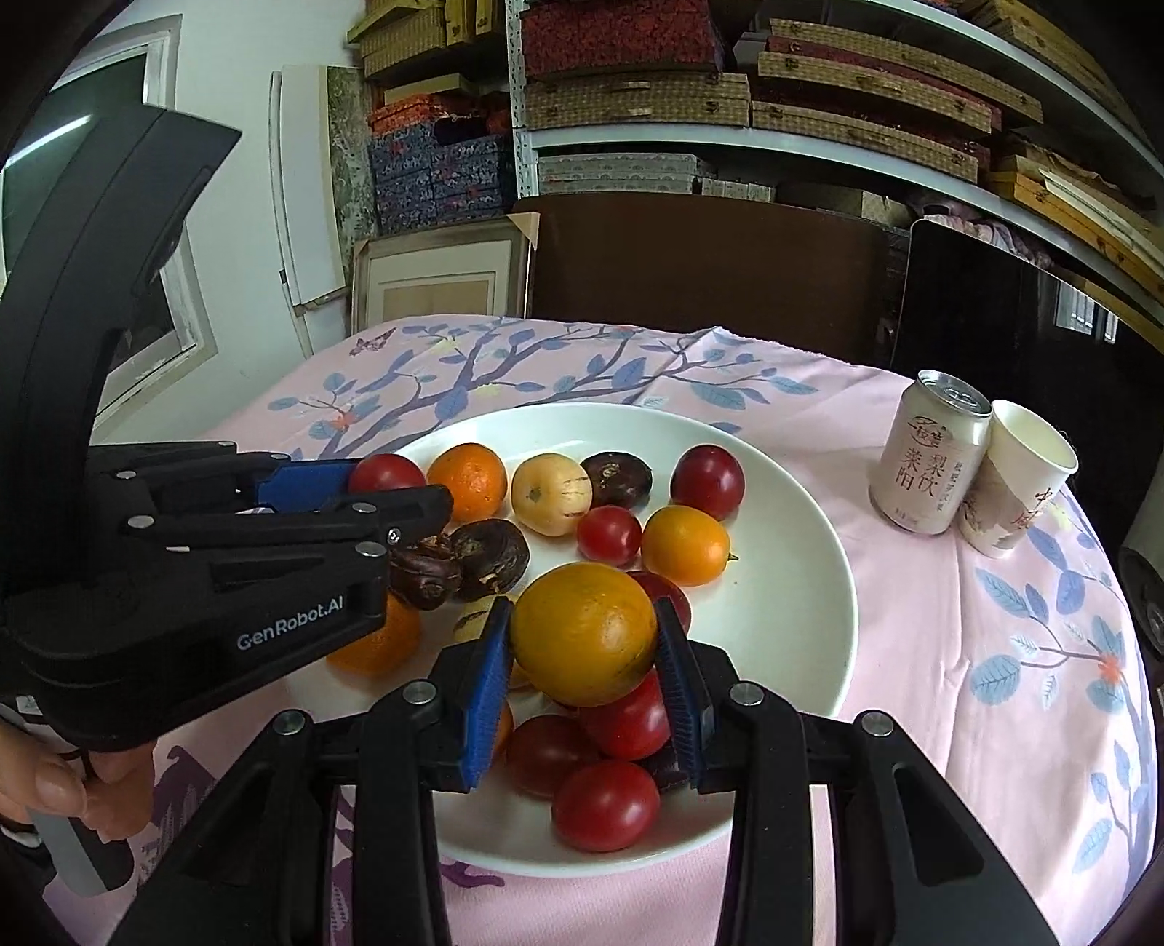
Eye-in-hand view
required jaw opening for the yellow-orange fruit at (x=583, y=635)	3.6 cm
